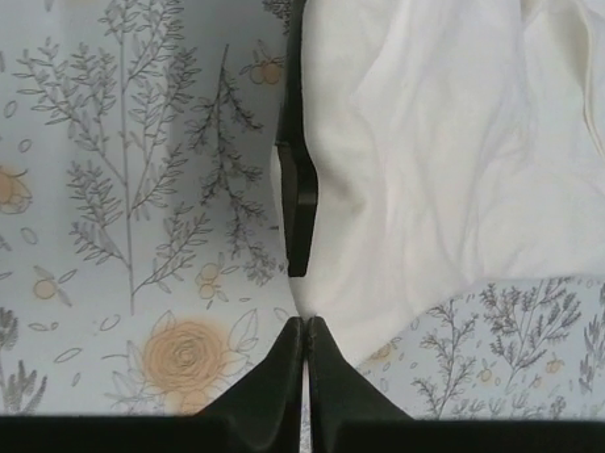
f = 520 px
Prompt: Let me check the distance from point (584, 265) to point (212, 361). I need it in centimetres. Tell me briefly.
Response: Straight-line distance, point (584, 265) to point (212, 361): 27.1 cm.

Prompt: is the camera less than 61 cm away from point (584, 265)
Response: yep

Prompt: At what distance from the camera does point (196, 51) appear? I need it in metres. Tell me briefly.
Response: Point (196, 51) appears at a camera distance of 0.247 m.

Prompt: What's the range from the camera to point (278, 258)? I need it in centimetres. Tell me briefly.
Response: The distance from the camera to point (278, 258) is 28.1 cm.

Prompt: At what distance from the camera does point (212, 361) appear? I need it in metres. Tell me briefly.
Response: Point (212, 361) is at a depth of 0.277 m.

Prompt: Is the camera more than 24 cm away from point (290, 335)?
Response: nope

